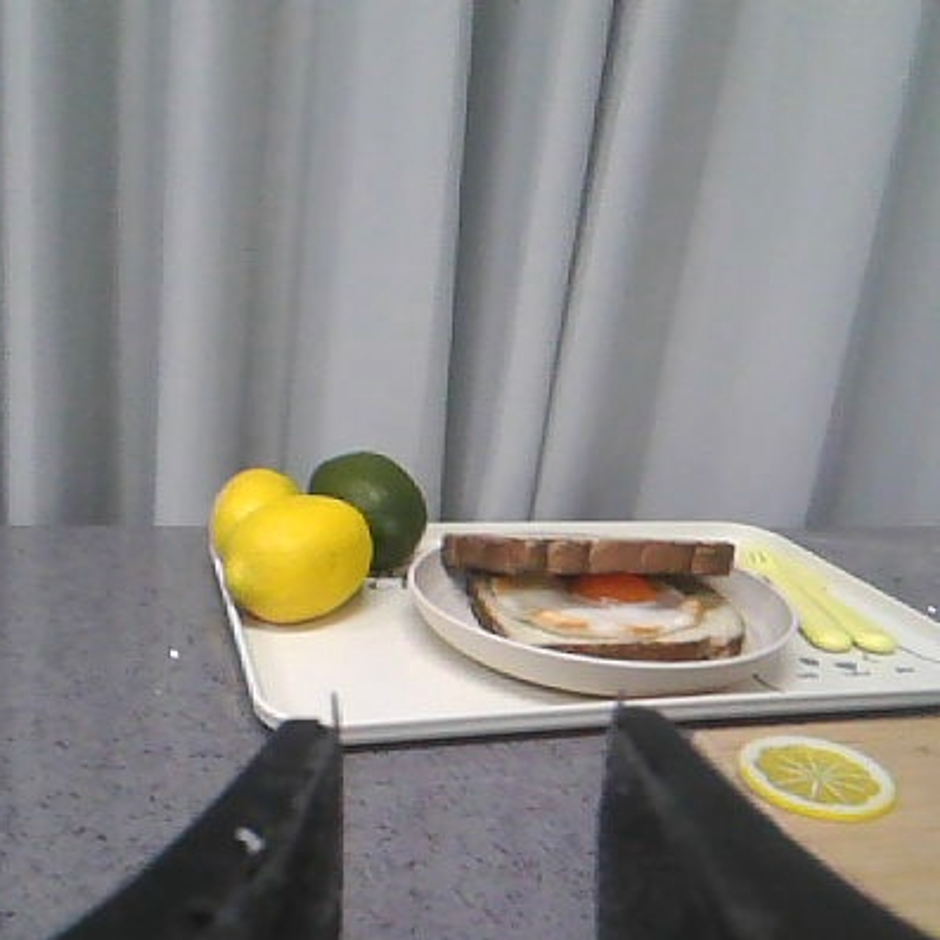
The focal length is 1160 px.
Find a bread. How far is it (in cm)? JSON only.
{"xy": [500, 555], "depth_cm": 57.2}
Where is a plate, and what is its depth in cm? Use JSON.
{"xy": [763, 604], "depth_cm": 61.7}
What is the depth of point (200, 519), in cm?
74.4
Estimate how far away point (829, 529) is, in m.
0.837
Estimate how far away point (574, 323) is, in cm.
76.9
